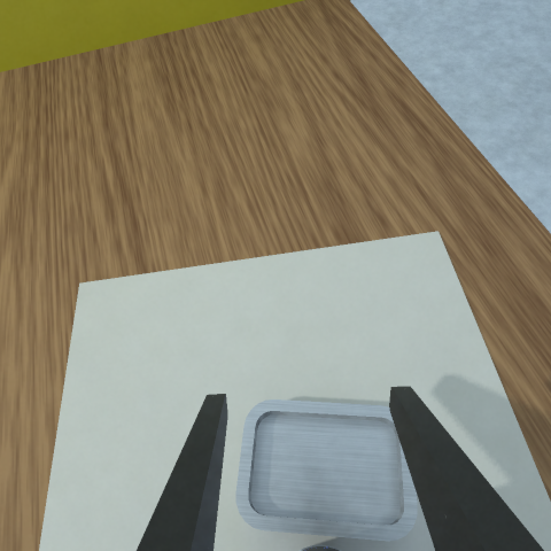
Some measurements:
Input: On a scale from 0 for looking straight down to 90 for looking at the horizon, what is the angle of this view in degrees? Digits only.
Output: 31
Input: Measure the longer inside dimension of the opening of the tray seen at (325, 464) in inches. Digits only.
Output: 2.9
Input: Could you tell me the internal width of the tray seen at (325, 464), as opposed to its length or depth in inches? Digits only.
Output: 1.9
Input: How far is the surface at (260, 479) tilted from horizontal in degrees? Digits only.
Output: 0
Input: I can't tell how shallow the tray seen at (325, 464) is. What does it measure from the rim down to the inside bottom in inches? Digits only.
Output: 0.4
